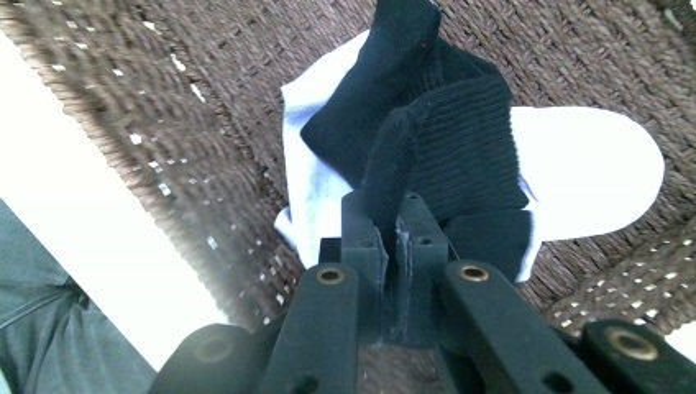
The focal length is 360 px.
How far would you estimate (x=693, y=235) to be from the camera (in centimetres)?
19.5

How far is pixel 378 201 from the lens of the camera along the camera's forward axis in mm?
100

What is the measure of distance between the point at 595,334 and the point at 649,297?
0.17 meters

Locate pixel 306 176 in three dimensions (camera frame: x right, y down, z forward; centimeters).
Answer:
(-2.3, -1.1, 20.2)

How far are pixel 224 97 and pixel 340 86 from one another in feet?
0.31

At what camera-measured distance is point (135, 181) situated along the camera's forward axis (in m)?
0.13

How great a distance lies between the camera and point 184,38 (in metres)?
0.23

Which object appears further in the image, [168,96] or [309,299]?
[168,96]

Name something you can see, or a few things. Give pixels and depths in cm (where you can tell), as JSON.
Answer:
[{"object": "black sock", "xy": [444, 123]}, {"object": "white sock", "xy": [593, 173], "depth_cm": 20.4}]

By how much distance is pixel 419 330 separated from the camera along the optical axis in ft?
0.26

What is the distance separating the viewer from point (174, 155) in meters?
0.16

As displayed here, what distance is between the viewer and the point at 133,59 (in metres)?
0.18

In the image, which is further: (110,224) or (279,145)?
(110,224)

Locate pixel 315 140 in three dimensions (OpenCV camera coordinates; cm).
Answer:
(-1.7, -3.0, 19.0)

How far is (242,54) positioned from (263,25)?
23 mm

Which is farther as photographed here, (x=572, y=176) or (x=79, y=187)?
(x=79, y=187)

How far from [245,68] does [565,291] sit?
0.820ft

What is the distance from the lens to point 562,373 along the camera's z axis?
0.152ft
